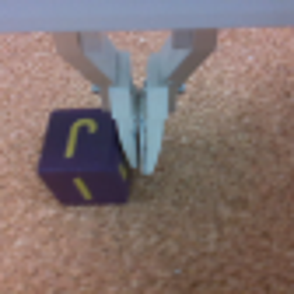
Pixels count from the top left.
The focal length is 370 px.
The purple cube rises 4.3 centimeters from the table.
